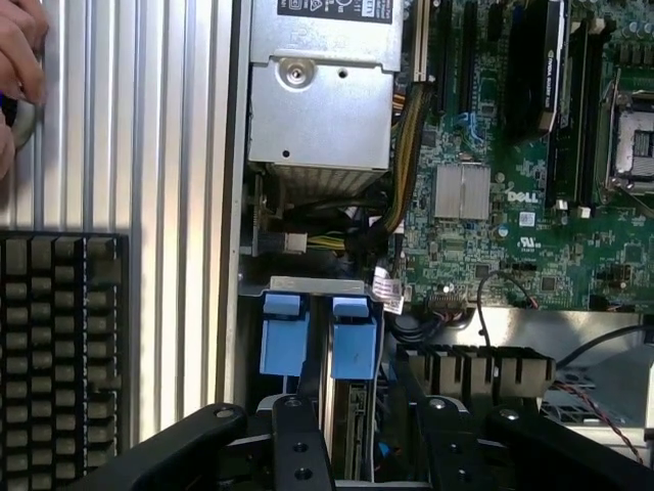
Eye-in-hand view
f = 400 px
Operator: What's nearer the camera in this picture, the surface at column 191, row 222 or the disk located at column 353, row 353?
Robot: The disk located at column 353, row 353 is closer to the camera.
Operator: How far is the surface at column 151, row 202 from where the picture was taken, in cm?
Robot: About 34.4 cm.
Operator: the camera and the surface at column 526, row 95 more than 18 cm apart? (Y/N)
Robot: Y
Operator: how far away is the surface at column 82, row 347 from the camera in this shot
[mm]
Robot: Its depth is about 308 mm.
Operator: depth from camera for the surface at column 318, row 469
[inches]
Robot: I'd say 3.1 in.
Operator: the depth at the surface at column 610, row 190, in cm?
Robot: I'd estimate 33.4 cm.
